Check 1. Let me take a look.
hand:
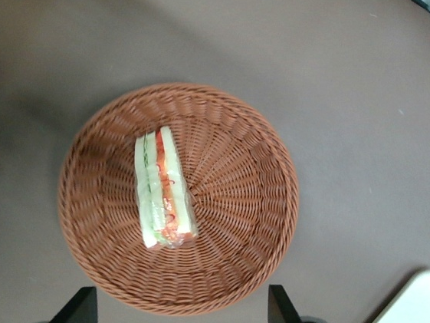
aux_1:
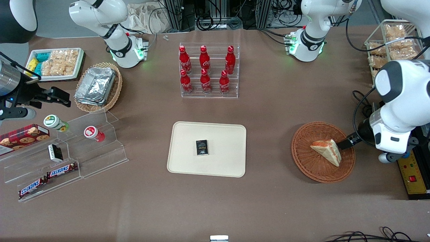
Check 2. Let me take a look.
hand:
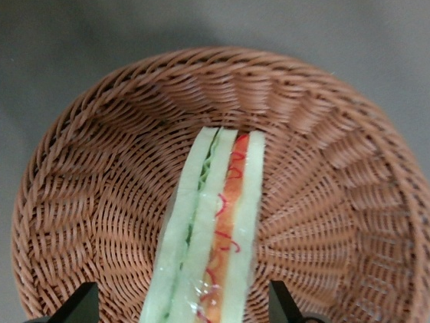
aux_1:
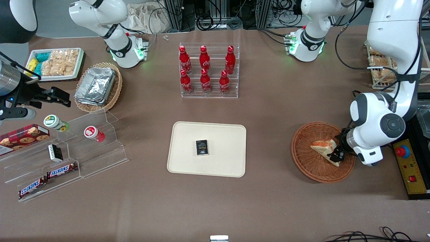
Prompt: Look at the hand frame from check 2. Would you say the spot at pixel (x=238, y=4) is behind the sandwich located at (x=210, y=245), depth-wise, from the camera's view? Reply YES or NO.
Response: YES

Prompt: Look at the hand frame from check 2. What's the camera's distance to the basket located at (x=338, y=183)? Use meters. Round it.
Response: 0.23

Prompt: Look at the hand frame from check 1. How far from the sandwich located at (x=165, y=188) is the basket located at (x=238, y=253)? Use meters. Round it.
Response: 0.17

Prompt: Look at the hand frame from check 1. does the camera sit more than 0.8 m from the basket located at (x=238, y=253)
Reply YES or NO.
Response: NO

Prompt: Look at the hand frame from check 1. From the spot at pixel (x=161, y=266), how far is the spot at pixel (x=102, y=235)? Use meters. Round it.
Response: 0.09

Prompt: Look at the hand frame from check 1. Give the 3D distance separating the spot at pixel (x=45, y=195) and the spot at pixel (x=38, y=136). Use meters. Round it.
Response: 0.08

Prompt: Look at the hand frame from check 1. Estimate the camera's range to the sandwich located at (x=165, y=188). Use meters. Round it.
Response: 0.32

